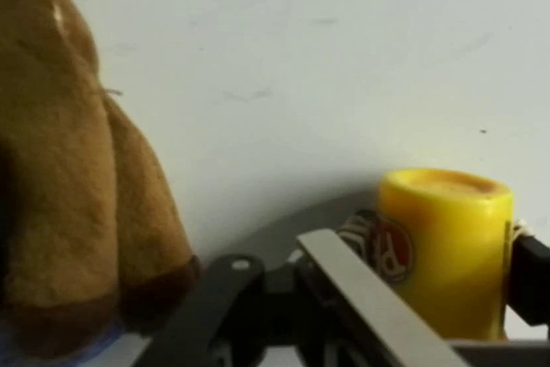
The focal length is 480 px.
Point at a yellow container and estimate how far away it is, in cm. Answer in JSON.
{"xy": [449, 256], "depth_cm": 12.8}
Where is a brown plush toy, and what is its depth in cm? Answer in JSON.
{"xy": [43, 125], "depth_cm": 11.4}
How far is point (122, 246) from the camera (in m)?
0.133
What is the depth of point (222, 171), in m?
0.164
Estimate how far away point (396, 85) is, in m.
0.157
